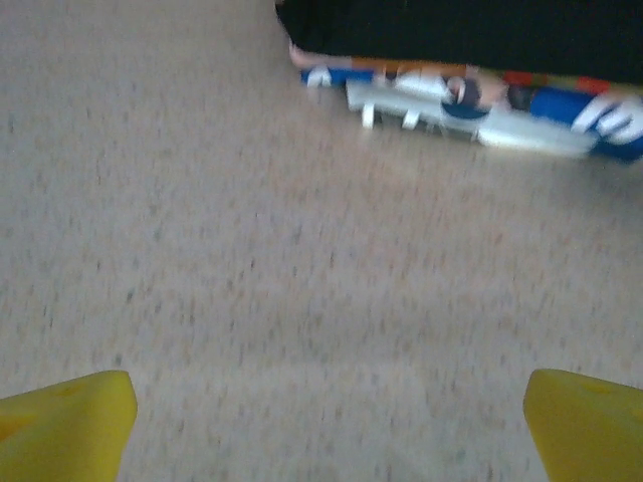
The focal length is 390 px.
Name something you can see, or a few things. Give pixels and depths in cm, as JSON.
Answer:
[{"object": "dark folded shirt", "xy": [452, 24], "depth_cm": 18.6}, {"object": "blue-and-white printed folded shirt", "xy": [482, 105], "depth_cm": 22.3}]

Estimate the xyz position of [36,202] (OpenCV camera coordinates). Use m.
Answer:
(-0.160, -0.024, 0.217)

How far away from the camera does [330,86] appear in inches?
11.31

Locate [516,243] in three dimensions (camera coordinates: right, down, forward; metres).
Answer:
(0.108, -0.001, 0.217)

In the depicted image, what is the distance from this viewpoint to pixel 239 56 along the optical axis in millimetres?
303

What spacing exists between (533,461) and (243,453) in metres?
0.117

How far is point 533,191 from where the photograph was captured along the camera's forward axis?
0.240 meters

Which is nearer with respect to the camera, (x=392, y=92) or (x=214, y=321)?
(x=214, y=321)

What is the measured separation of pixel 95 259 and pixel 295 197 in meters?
0.110

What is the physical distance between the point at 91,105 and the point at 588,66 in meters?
0.290

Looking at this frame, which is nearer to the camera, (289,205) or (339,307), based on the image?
(339,307)

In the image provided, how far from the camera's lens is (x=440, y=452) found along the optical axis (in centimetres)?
15.8

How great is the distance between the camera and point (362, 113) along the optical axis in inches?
10.68

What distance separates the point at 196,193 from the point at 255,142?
53 mm

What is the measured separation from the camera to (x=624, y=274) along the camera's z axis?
0.687ft

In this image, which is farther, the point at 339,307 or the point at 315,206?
the point at 315,206

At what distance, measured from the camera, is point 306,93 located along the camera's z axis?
28.2cm

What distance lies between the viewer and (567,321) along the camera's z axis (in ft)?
0.632
